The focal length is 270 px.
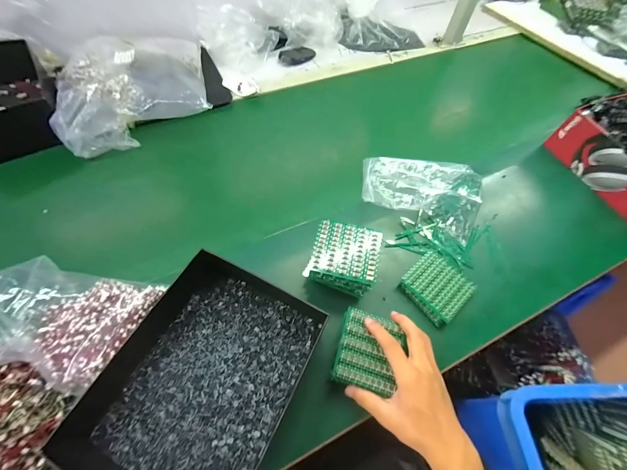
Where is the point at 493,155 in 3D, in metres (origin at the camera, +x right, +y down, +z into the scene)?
(0.590, -0.260, 0.887)

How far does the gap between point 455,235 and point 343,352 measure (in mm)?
303

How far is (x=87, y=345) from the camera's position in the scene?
31.7cm

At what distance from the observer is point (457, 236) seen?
19.22 inches

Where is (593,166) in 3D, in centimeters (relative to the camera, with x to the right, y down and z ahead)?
(56.0, -13.7, 54.3)

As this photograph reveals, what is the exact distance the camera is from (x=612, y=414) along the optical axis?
554 mm

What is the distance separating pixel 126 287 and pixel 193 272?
112 millimetres

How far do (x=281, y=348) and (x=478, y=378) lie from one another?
0.618 m

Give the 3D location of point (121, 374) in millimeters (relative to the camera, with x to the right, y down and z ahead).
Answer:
(-214, 155, 302)

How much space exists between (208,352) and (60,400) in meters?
0.190

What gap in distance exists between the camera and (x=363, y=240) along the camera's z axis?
1.241ft

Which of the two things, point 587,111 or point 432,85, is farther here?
point 432,85

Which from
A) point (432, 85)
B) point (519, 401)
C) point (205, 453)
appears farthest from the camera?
point (432, 85)

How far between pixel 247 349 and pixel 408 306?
9.73 inches

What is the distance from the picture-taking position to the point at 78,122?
51.3 centimetres

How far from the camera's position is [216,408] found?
287mm

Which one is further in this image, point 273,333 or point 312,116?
point 312,116

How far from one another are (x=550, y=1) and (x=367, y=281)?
139.2 cm

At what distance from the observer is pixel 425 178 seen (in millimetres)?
514

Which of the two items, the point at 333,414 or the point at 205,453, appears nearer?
the point at 205,453

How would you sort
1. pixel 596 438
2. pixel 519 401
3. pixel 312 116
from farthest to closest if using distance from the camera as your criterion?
pixel 312 116 > pixel 596 438 > pixel 519 401

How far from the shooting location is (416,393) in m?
0.296

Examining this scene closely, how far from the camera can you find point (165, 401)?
0.298m
